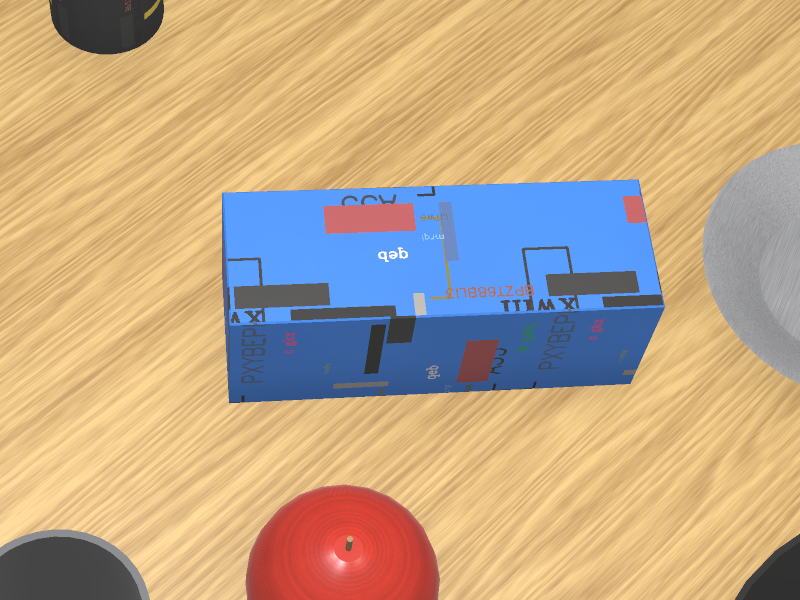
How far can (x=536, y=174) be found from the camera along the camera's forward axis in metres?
0.890

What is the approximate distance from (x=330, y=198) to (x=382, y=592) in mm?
191

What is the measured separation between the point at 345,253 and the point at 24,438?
0.576ft

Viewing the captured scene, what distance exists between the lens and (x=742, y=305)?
844 millimetres

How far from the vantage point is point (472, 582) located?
0.770m

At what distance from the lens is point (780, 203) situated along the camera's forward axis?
2.898ft

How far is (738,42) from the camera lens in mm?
949

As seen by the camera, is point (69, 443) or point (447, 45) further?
point (447, 45)

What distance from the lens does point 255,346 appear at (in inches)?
29.85

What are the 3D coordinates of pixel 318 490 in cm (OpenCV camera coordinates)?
(-3.5, 8.2, 72.1)

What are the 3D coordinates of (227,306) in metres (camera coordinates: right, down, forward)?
(-0.078, 0.003, 0.761)

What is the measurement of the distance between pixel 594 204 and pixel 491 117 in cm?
13.6

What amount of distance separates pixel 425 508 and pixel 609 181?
0.177 m

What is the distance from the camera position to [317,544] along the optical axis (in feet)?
2.271

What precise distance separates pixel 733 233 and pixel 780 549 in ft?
0.621

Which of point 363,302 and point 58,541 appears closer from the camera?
point 58,541

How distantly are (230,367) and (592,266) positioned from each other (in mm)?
173

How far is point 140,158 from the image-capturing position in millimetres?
872

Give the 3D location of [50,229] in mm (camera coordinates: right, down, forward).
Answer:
(-176, -36, 845)

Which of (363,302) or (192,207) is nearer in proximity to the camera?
(363,302)

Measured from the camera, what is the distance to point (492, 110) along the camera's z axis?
909 mm

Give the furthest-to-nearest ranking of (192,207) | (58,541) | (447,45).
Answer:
(447,45) → (192,207) → (58,541)

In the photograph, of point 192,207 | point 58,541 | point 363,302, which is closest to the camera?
point 58,541
